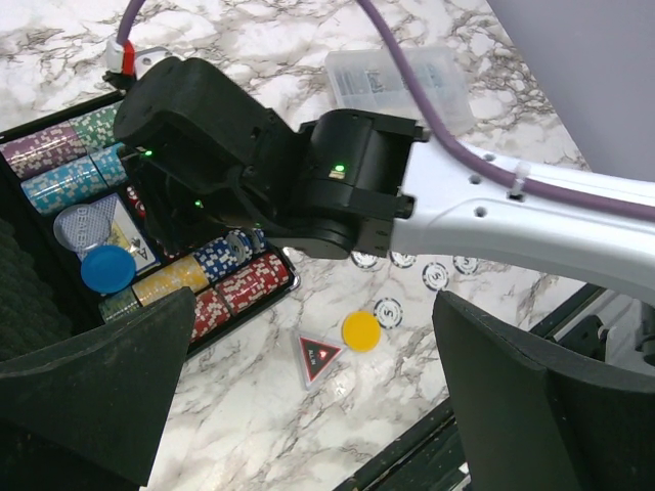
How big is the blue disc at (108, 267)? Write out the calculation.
Physical size ≈ 4.9 cm
Opposite edges: (108, 246), (108, 293)
Apparent size = 293 - 246 = 47 px
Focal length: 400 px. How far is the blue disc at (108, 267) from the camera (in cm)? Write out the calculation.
Depth = focal length × physical size / apparent size = 400 × 4.9 / 47 = 41.7 cm
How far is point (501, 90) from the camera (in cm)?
67.9
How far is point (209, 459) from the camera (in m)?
0.42
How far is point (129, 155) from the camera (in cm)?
29.9
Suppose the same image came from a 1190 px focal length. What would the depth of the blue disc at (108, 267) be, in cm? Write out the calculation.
Depth = focal length × physical size / apparent size = 1190 × 4.9 / 47 = 124.1 cm
